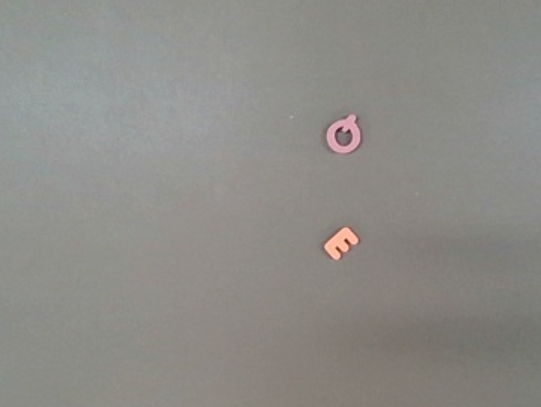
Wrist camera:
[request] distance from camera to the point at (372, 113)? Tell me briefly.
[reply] The depth at the point at (372, 113) is 58.4 centimeters.
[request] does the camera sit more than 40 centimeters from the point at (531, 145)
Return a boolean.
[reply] True
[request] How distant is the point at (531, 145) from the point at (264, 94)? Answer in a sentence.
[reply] The segment joining the point at (264, 94) and the point at (531, 145) has a length of 26.8 centimeters.
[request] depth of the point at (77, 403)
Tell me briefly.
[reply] The depth at the point at (77, 403) is 62.7 centimeters.
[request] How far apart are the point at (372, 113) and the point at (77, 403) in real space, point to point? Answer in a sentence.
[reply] The distance from the point at (372, 113) to the point at (77, 403) is 44.0 centimeters.
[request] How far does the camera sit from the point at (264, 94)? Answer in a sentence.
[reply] By my estimate, the point at (264, 94) is 59.1 centimeters from the camera.
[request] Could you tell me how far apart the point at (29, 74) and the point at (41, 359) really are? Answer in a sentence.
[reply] The direct distance between the point at (29, 74) and the point at (41, 359) works out to 29.6 centimeters.
